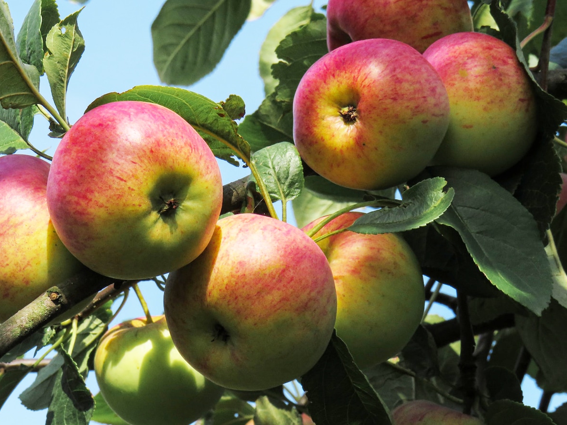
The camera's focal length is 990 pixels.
* **foreground pick, the green leaf seen at x=192, y=114 vs the apple seen at x=134, y=190:** the apple
* **the surface at x=369, y=336 distance from lens:** 17.9 inches
* **nearer the camera, the surface at x=340, y=171 or the surface at x=164, y=204:** the surface at x=164, y=204
* **depth of the surface at x=378, y=88:** 18.4 inches
* **3D dist the apple seen at x=134, y=190 to the green leaf seen at x=192, y=114:** 3.1 inches
